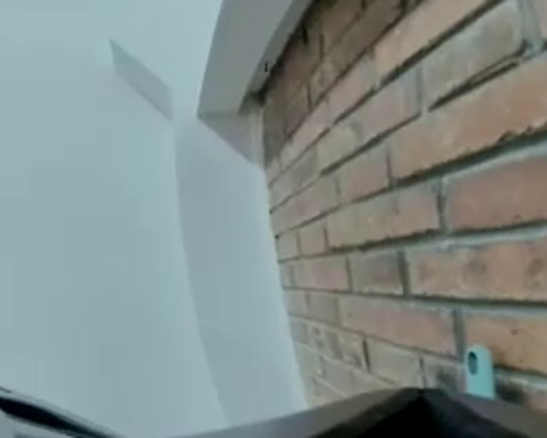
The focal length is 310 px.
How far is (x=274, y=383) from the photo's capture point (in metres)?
0.702

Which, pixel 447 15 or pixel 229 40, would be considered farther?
pixel 229 40

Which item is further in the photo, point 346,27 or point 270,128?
point 270,128

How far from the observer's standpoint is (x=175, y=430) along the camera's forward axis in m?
0.745

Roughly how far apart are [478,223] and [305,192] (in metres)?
0.356

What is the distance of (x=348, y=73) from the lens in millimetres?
382

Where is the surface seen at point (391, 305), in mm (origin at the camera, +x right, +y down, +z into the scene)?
(125, 98, 323)

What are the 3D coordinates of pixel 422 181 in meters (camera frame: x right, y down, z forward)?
(0.132, -0.036, 0.262)

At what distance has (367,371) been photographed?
0.395 meters

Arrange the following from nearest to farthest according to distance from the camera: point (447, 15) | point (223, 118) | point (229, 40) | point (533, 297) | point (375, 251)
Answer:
1. point (533, 297)
2. point (447, 15)
3. point (375, 251)
4. point (229, 40)
5. point (223, 118)

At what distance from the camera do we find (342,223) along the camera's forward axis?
419mm

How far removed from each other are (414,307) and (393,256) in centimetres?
6.0

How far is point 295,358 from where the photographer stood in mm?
712

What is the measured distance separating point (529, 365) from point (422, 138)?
216 mm

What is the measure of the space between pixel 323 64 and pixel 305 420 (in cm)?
46.7

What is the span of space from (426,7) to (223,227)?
0.601 meters

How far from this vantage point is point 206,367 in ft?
2.282

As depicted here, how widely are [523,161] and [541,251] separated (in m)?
0.065

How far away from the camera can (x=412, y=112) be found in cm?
26.8

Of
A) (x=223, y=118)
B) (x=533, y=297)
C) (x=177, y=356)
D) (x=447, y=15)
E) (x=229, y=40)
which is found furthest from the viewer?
(x=223, y=118)

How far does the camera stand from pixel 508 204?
172 mm

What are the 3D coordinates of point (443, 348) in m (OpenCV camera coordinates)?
(0.148, 0.125, 0.247)

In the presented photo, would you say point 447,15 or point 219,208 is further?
point 219,208
